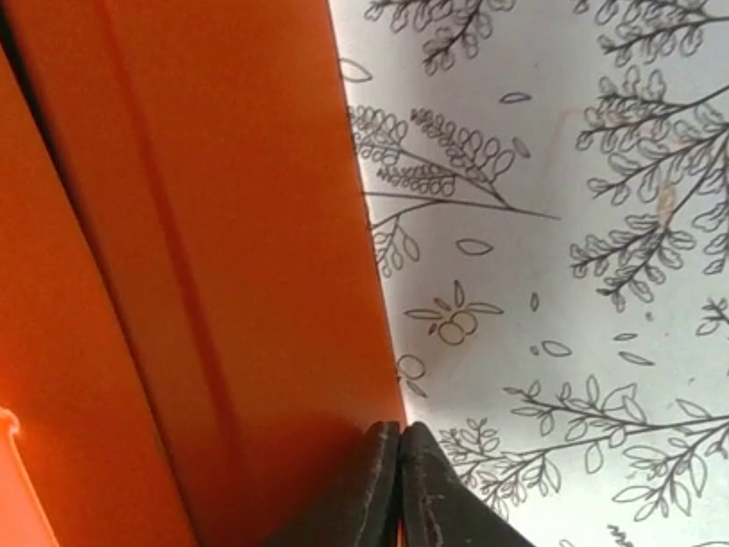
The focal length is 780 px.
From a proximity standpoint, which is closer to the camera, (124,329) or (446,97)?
(124,329)

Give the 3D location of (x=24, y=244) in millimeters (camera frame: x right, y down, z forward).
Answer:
(-34, -3, 79)

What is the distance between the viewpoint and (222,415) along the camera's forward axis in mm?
102

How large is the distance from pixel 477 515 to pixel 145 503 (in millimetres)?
41

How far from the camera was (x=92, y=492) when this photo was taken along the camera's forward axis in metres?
0.089

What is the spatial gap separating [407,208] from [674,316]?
0.164 ft

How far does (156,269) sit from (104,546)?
33 mm

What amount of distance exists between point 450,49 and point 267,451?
6.9 centimetres

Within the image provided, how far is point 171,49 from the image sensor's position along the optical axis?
3.50 inches

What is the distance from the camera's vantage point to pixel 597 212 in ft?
0.413

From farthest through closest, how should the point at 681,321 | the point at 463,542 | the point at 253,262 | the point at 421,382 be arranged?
the point at 421,382 > the point at 681,321 > the point at 253,262 > the point at 463,542

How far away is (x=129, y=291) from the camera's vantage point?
89 millimetres

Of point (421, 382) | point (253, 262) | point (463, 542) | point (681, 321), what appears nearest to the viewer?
point (463, 542)

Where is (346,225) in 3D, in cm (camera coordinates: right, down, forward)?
(-0.3, -0.7, 12.0)

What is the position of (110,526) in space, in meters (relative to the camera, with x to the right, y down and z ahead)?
(-0.030, 0.030, 0.091)

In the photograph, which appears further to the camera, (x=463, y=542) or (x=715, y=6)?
(x=715, y=6)

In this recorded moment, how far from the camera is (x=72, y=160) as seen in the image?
0.081 meters

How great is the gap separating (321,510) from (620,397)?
0.217ft

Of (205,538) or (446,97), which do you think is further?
(446,97)

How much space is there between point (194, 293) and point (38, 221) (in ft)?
0.070

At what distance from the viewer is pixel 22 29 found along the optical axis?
0.076m

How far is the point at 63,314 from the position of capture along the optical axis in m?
0.083

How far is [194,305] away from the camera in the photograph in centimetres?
9.6
